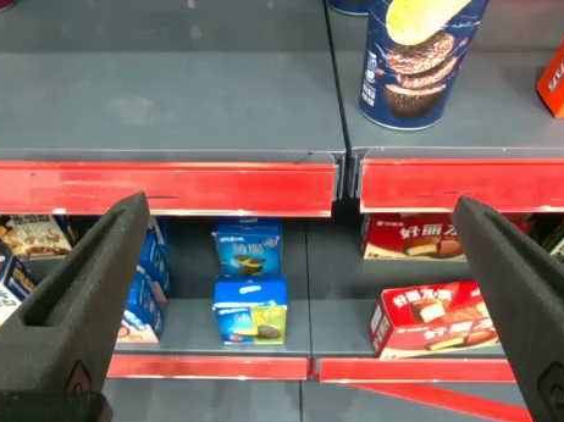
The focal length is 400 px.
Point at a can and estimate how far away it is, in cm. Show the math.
Pixel: (419, 29)
Endpoints: (365, 56), (458, 67)
Apparent size = √((458 − 365)² + (67 − 56)²) = 94 px
Real size ≈ 6.9 cm
Distance from the camera = focal length × real size / apparent size = 400 × 6.9 / 94 = 29.4 cm
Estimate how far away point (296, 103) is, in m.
0.340
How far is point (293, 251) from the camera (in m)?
0.746
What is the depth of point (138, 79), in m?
0.356
